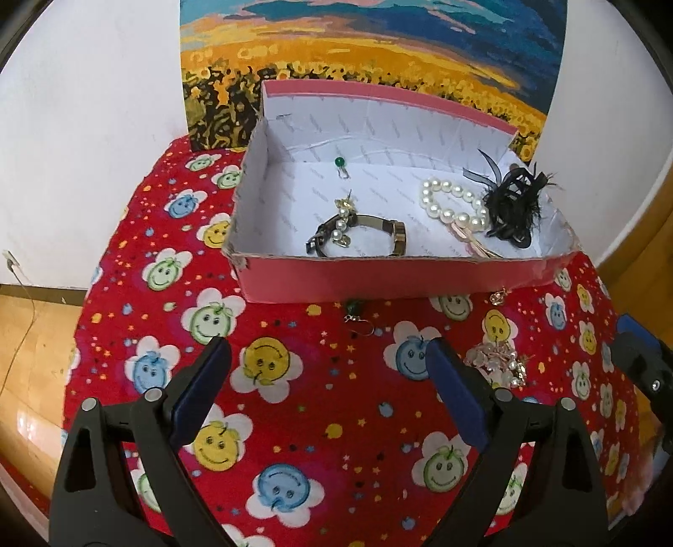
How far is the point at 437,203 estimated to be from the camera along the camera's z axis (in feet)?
0.73

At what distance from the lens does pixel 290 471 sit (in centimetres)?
10.4

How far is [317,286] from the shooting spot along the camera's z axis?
145 mm

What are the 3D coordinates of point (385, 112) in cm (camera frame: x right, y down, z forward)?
(5.5, -15.2, 21.4)

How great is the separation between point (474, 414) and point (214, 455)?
0.415 feet

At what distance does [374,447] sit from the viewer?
0.377 ft

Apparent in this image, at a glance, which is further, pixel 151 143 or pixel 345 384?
pixel 151 143

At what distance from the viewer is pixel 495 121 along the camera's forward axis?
0.20m

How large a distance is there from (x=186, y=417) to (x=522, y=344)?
0.709ft

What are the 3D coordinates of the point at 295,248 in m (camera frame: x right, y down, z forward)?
(-0.023, -0.015, 0.185)

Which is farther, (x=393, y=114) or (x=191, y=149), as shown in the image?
(x=191, y=149)

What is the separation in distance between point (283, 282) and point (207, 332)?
0.06 meters

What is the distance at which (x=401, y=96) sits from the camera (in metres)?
0.20

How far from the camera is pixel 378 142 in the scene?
9.67 inches

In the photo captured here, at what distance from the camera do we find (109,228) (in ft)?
1.34

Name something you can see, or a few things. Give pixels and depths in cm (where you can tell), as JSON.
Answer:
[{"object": "smiley-flower cloth", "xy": [294, 420], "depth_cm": 12.2}, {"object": "black feather hair clip", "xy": [515, 206], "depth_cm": 18.3}, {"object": "green stud", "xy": [339, 161], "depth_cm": 24.8}, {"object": "dark bangle", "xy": [361, 236]}, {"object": "green-bead earring", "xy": [358, 317], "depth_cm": 15.8}, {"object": "open pink cardboard box", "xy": [378, 281], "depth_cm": 14.5}]

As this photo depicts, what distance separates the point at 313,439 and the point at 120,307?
6.26 inches

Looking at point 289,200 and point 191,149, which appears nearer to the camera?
point 289,200
